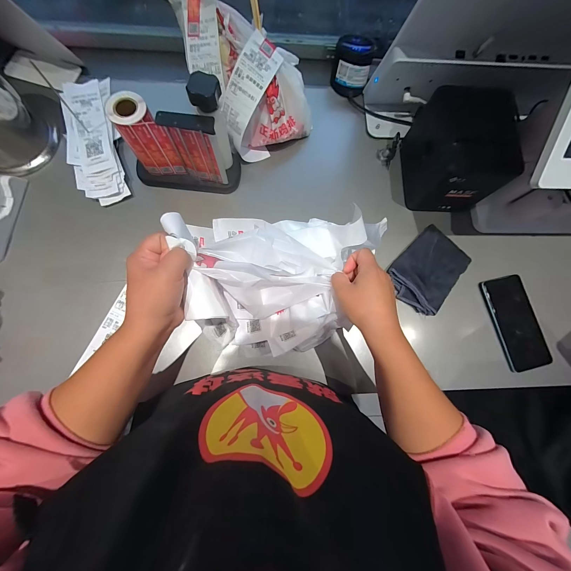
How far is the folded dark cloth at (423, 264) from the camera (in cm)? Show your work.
Edge pixels: (453, 241), (401, 301)
True size across the line of sight: about 14.0 cm
Apparent size = sqrt((453 - 401)^2 + (301 - 241)^2) = 79 px
Focal length: about 260 px
Depth = focal length * true size / apparent size = 260 * 14.0 / 79 = 46.1 cm
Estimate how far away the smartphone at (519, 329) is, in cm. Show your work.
Edge pixels: (498, 278), (533, 369)
True size across the line of sight: about 17.2 cm
Apparent size = sqrt((533 - 498)^2 + (369 - 278)^2) = 97 px
Depth = focal length * true size / apparent size = 260 * 17.2 / 97 = 46.1 cm
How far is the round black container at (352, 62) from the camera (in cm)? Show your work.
Edge pixels: (358, 34), (344, 97)
True size across the line of sight: about 12.5 cm
Apparent size = sqrt((358 - 344)^2 + (97 - 34)^2) = 65 px
Depth = focal length * true size / apparent size = 260 * 12.5 / 65 = 50.0 cm
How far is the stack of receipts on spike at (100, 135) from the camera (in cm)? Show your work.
Edge pixels: (82, 83), (105, 206)
True size across the line of sight: about 22.8 cm
Apparent size = sqrt((105 - 82)^2 + (206 - 83)^2) = 125 px
Depth = focal length * true size / apparent size = 260 * 22.8 / 125 = 47.4 cm
